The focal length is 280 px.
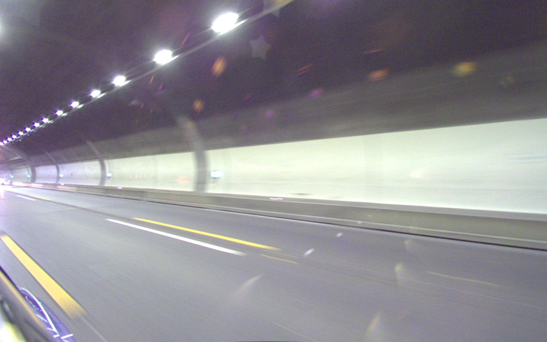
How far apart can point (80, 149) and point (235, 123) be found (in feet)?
87.8

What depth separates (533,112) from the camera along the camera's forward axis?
885 cm

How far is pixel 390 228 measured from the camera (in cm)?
678

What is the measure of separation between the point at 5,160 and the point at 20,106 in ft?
167

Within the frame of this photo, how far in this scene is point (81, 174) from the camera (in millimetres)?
38973

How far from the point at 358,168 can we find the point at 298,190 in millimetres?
3492

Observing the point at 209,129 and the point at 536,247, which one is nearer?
the point at 536,247

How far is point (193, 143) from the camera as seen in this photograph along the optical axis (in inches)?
802

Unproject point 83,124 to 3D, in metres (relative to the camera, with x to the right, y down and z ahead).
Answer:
(-17.94, -4.32, 27.52)

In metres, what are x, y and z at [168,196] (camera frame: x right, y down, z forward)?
(-8.28, 2.11, 23.43)

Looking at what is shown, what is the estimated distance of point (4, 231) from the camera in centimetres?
898

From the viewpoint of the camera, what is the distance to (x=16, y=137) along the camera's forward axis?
136ft

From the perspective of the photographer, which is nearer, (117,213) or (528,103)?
(528,103)

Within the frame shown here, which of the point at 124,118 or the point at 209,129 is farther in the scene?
the point at 124,118

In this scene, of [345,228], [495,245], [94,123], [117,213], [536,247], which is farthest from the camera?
[94,123]

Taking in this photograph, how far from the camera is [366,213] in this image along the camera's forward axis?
12262 millimetres

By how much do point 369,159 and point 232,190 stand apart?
30.2 feet

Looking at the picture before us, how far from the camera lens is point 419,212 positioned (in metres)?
11.1

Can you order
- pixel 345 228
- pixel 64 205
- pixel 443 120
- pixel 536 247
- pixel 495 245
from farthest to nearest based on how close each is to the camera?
pixel 64 205 > pixel 443 120 > pixel 345 228 > pixel 495 245 > pixel 536 247

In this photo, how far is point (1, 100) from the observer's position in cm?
2393

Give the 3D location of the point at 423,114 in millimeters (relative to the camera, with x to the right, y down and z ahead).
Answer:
(5816, -2035, 10704)

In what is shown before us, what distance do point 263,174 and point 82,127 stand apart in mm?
22341

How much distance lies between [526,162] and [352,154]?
233 inches
